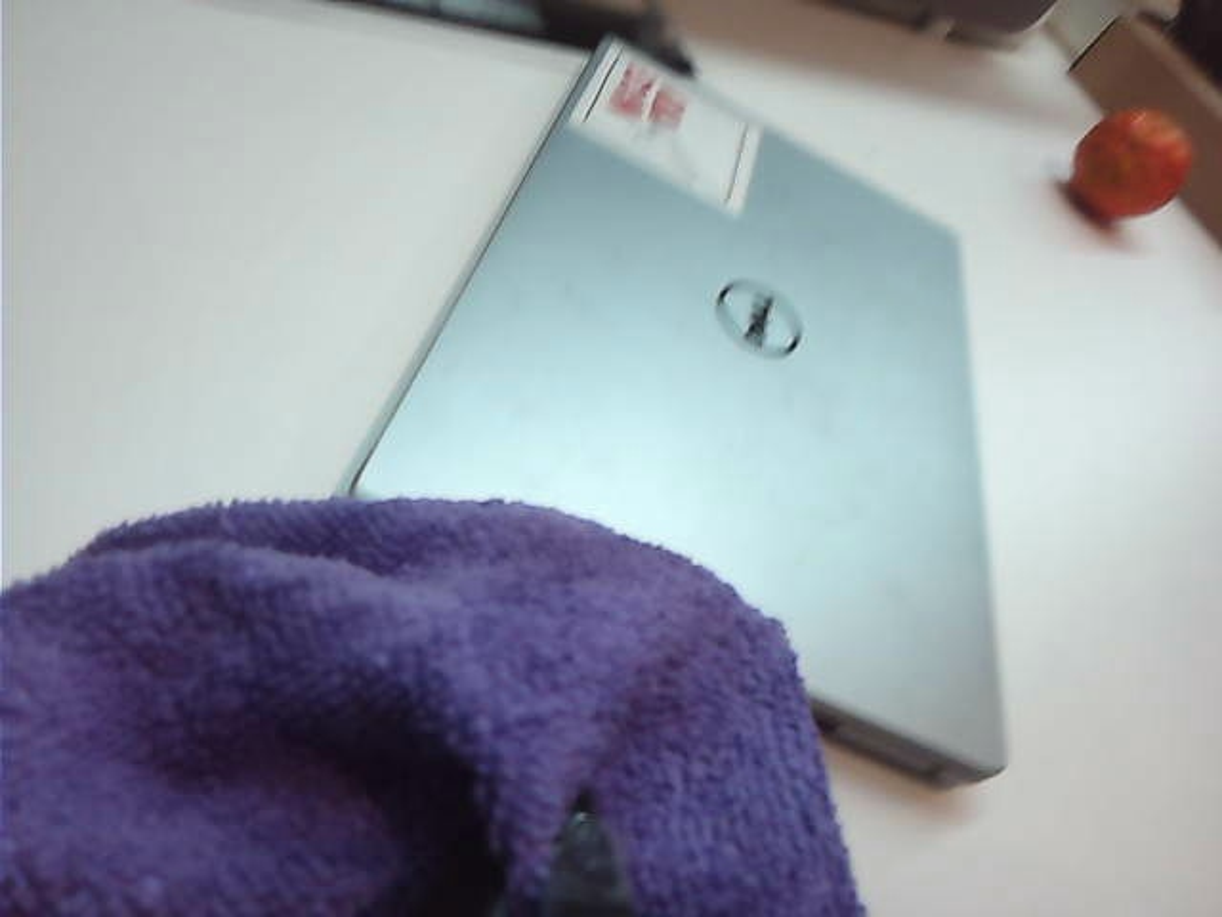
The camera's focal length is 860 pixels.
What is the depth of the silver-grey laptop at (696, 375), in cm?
33.6
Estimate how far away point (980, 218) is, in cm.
57.4
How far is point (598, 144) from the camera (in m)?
0.393
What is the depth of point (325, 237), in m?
0.319
